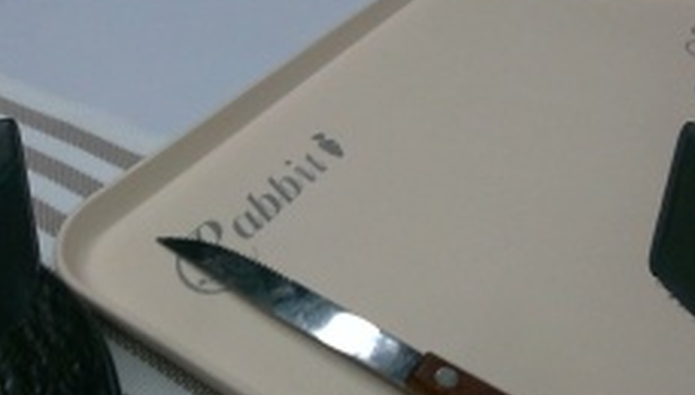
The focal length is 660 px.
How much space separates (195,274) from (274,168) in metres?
0.068

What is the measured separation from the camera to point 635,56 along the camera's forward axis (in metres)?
0.364

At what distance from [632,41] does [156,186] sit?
27.5 cm

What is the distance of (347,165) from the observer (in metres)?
0.284

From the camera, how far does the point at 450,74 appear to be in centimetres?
34.6

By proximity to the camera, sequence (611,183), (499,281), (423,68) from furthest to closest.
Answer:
(423,68), (611,183), (499,281)

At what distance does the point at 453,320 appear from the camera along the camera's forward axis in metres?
0.219

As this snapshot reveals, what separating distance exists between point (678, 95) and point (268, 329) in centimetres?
24.0

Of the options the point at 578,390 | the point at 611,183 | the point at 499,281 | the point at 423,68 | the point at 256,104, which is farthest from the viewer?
the point at 423,68

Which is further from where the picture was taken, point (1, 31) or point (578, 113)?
point (1, 31)

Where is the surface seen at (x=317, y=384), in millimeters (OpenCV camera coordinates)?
(-10, 56, 199)

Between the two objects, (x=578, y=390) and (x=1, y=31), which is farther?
(x=1, y=31)

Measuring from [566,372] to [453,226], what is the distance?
0.231ft

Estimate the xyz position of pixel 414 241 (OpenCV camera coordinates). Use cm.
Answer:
(2.4, 1.6, 24.8)

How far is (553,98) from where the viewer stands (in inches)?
12.94

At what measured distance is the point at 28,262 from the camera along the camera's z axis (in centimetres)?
8.0

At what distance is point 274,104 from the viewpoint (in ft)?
1.052

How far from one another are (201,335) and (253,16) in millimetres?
257

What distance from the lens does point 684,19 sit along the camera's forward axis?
399 millimetres

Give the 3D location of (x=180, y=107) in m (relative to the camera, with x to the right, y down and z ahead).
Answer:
(-0.084, -0.045, 0.325)

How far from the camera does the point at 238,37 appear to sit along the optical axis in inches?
15.28

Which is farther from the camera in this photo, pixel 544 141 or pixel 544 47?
pixel 544 47

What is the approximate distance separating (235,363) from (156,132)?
144 millimetres
